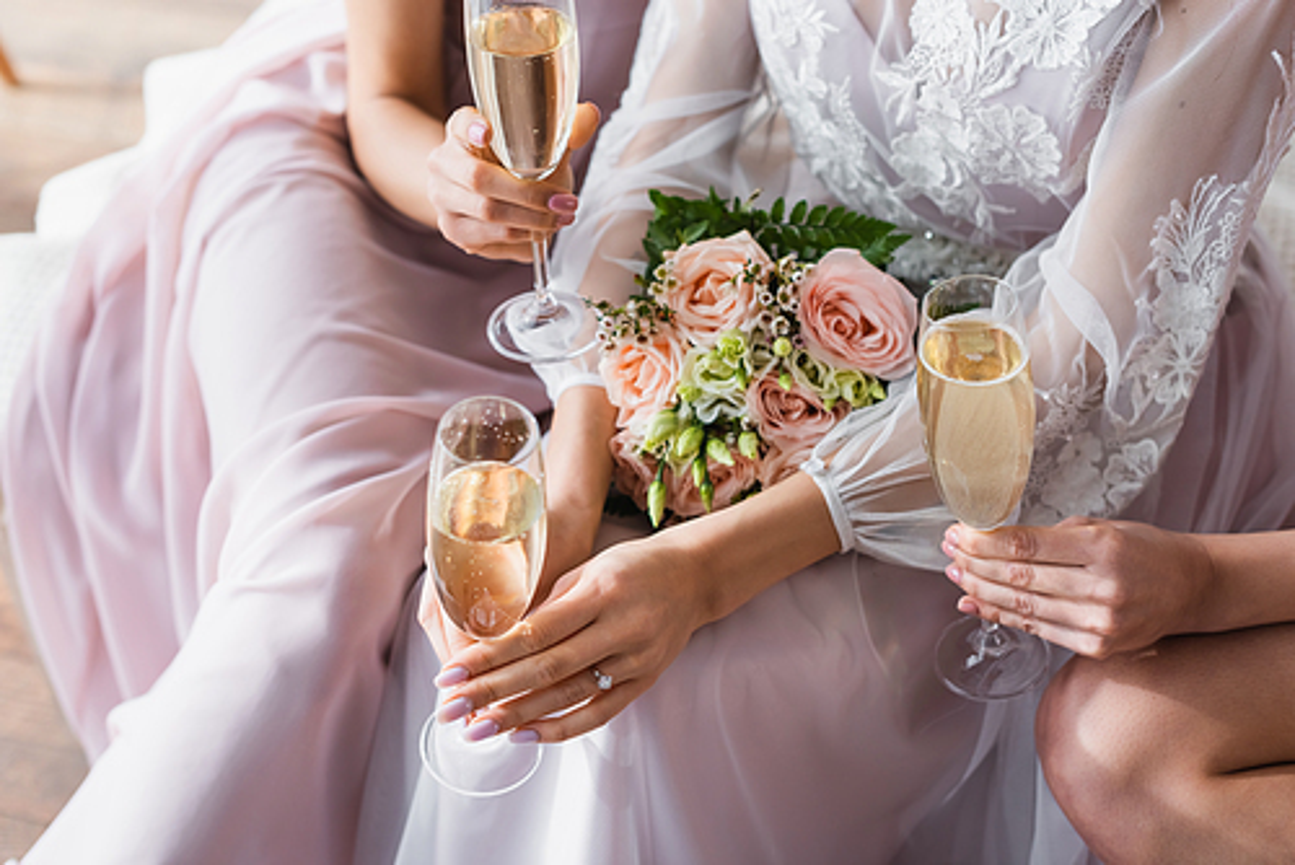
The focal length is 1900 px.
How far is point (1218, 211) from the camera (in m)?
0.98
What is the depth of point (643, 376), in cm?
103.6
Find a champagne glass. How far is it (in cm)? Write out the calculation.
Location: (980, 459)
Edge pixels: (969, 278), (995, 697)
Apparent size = sqrt((995 - 969)**2 + (697 - 278)**2) = 420 px
Actual size ~ 20.2 cm
Distance = focal length * actual size / apparent size = 1900 * 20.2 / 420 = 91.4 cm
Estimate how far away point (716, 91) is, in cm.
118.5
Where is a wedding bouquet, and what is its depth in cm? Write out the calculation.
Location: (747, 345)
Edge pixels: (617, 485), (866, 216)
Apparent size = sqrt((866 - 617)**2 + (485 - 216)**2) = 367 px
Actual size ~ 19.8 cm
Distance = focal length * actual size / apparent size = 1900 * 19.8 / 367 = 102.5 cm
